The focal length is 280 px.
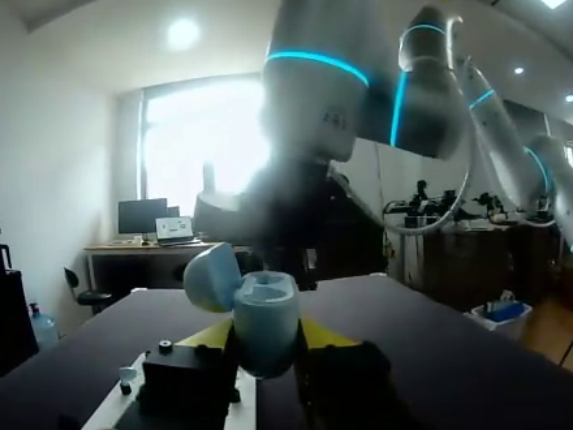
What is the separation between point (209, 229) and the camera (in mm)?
214

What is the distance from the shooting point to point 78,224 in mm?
1954

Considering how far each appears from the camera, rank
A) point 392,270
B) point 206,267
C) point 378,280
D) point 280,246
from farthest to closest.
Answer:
point 392,270 → point 378,280 → point 280,246 → point 206,267

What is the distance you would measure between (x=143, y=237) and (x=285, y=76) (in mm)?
2637

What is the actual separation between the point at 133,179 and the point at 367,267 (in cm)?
257.0

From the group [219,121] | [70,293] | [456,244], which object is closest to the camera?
[456,244]

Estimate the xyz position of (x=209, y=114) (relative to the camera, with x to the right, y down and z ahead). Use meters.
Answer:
(-0.833, -1.110, 2.772)

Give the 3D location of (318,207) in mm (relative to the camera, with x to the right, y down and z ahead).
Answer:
(28, -6, 237)

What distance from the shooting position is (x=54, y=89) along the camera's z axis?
4.963 ft

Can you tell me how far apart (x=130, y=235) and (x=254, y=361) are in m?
2.878

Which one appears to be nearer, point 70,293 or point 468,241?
point 468,241

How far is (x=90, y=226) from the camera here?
7.015 ft

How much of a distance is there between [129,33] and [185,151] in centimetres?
143.9

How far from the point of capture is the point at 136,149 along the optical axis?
270.1cm

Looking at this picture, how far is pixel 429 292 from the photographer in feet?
6.251

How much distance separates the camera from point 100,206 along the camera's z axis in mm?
2325

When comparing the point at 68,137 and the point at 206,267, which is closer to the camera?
the point at 206,267

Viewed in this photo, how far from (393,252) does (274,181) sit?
258.6cm

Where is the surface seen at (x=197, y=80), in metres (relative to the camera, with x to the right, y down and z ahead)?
(-0.986, -1.537, 2.723)

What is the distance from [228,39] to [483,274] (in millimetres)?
2701

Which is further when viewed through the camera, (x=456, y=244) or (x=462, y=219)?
(x=462, y=219)

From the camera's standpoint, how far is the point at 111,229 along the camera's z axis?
248.9 centimetres

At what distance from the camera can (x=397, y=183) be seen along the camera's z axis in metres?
2.828
